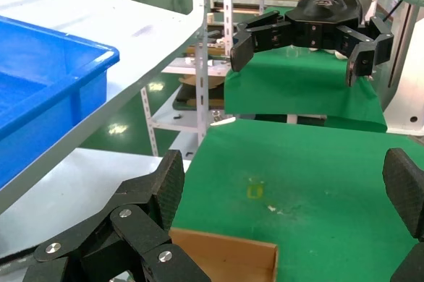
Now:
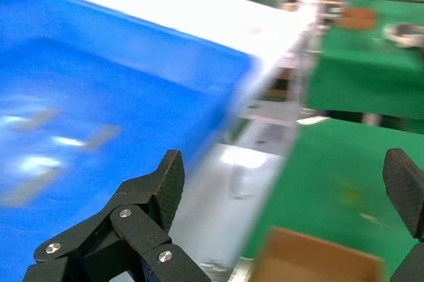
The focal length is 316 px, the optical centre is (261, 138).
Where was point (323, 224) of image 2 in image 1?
[229, 221]
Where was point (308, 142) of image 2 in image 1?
[216, 142]
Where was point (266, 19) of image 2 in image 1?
[159, 20]
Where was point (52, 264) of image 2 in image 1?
on the gripper
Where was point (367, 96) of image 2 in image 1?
[284, 98]
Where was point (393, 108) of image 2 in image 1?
[307, 108]
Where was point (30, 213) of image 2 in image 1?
out of view
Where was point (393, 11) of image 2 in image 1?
hidden
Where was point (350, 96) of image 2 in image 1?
[268, 99]
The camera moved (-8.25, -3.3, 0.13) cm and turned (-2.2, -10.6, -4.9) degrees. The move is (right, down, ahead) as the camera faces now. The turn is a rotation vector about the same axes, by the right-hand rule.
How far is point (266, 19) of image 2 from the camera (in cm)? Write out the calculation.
In image 1: (159, 20)
Lens distortion: small
With the camera's turn undone = (159, 20) rotated by (2.2, 10.6, 4.9) degrees = (230, 5)
Shift in x = 230 - 266 = -36 px
Pixels from centre = 230 - 261 = -31 px
Depth = (focal length * move right - pixels from centre * move ahead) / shift = (316 * (-8.25) - (-31) * 0.13) / (-36) = (-2607 - (-4.03)) / (-36) = -2602.97 / (-36) = 72.3 cm
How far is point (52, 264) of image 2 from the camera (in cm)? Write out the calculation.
In image 1: it moves with the camera, so can't triangulate
Depth: about 8.3 cm
